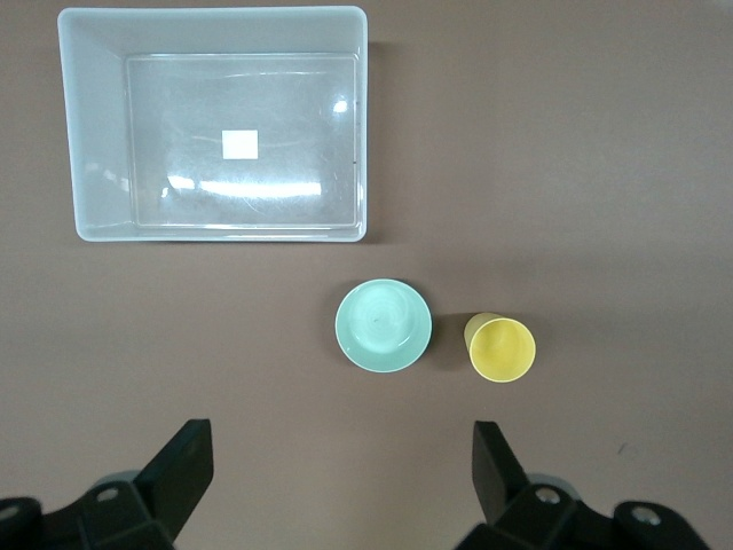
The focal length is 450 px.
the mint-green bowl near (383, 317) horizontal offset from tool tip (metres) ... right 0.03
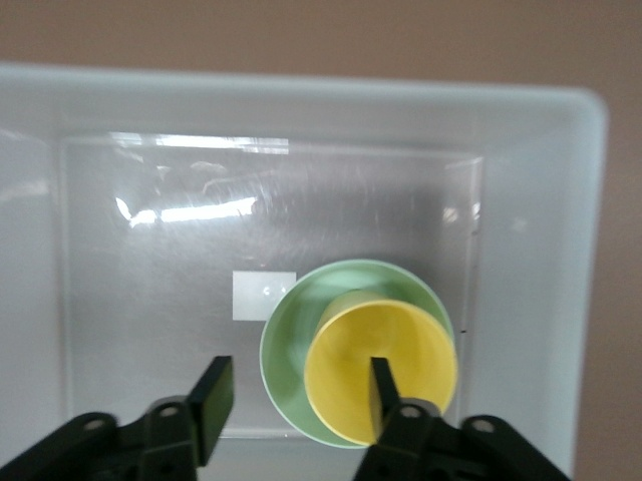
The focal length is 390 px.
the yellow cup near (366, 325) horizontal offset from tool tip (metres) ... right 0.04
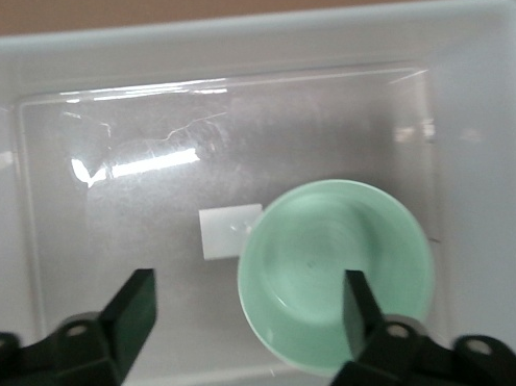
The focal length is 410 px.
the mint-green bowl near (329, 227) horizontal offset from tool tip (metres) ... right 0.05
